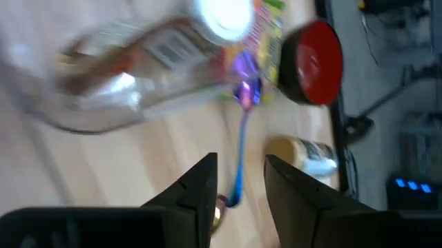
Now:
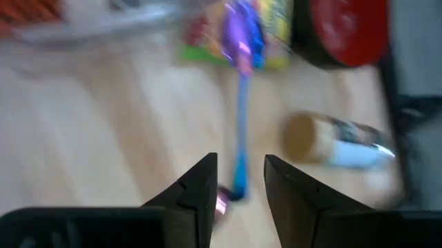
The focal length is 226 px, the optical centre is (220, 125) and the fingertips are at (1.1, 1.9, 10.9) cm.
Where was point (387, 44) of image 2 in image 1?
[340, 87]
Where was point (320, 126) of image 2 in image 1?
[294, 145]
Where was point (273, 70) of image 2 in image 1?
[265, 104]
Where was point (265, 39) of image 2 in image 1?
[261, 81]
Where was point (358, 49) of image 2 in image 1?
[320, 90]
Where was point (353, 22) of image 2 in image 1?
[318, 70]
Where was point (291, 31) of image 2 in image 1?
[278, 75]
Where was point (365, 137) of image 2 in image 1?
[322, 153]
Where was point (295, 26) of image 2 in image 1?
[280, 71]
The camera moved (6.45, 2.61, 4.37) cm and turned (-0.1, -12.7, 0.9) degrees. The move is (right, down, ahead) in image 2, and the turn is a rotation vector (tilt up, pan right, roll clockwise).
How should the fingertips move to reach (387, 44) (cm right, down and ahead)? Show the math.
In image 1: (340, 87)
Lens distortion: small
With the camera's turn undone = (340, 87) rotated by (0.1, 12.7, -0.9) degrees = (413, 78)
Shift in y = 78 - 44 = 34 px
Pixels from centre = 78 - 125 = -47 px
Depth = (focal length * move down - pixels from centre * move ahead) / shift = (226 * 2.61 - (-47) * 4.37) / 34 = (589.86 - (-205.39)) / 34 = 795.25 / 34 = 23.4 cm
Right of the camera ≈ 17.5 cm
Down from the camera ≈ -8.5 cm
Offset = (right, down, depth) - fingertips = (17.5, -8.5, 23.4) - (1.1, 1.9, 10.9) = (16.4, -10.4, 12.5) cm
Between the fingers? no
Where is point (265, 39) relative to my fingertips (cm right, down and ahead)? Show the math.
In image 1: (261, 81)
Lens distortion: small
With the camera's turn undone = (261, 81) rotated by (0.1, 12.7, -0.9) degrees = (315, 76)
Shift in x = 315 - 265 = 50 px
Pixels from centre = 315 - 220 = 95 px
Depth = (focal length * move right - pixels from centre * move ahead) / shift = (226 * 6.45 - 95 * 4.37) / 50 = (1457.7 - 415.15) / 50 = 1042.55 / 50 = 20.9 cm
Right of the camera = (x - centre x) * depth / focal length = (265 - 220) * 20.9 / 226 = 4.2 cm
Down from the camera = (y - centre y) * depth / focal length = (39 - 125) * 20.9 / 226 = -8.0 cm
Offset = (right, down, depth) - fingertips = (4.2, -8.0, 20.9) - (1.1, 1.9, 10.9) = (3.1, -9.9, 10.0) cm
Between the fingers? no
